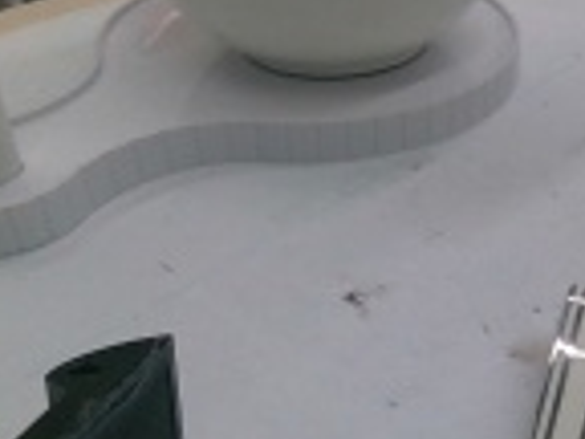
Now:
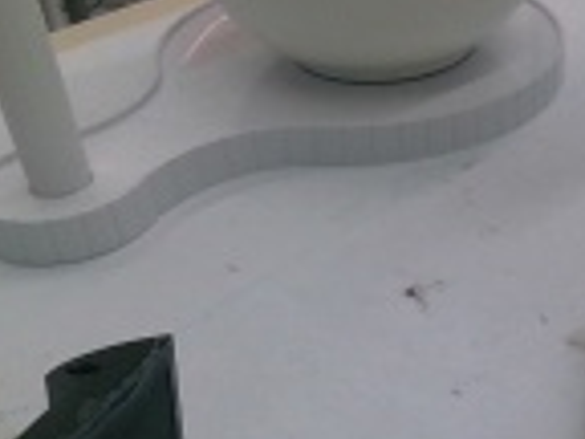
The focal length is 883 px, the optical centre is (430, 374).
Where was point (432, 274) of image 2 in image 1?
[373, 279]
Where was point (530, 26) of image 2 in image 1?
[485, 24]
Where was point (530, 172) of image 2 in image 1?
[479, 175]
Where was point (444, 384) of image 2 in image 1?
[381, 395]
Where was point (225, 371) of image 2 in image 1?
hidden
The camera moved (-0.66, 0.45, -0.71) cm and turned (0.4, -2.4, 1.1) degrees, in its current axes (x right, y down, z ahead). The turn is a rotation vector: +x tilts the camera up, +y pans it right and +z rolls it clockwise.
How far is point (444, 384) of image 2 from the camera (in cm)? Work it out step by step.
Same point in image 1: (381, 395)
Lens distortion: small
With the camera's turn undone = (381, 395) rotated by (-0.4, 2.4, -1.1) degrees = (418, 402)
Disparity in x = 418 - 444 = -26 px
Pixels from centre = 418 - 430 = -12 px
Depth = (focal length · move right - pixels from centre · move ahead) / disparity = (883 · (-0.66) - (-12) · (-0.71)) / (-26) = (-582.78 - 8.52) / (-26) = -591.3 / (-26) = 22.7 cm
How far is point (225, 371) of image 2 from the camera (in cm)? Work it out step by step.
Same point in image 1: hidden, so can't triangulate
Estimated depth ≈ 23.3 cm
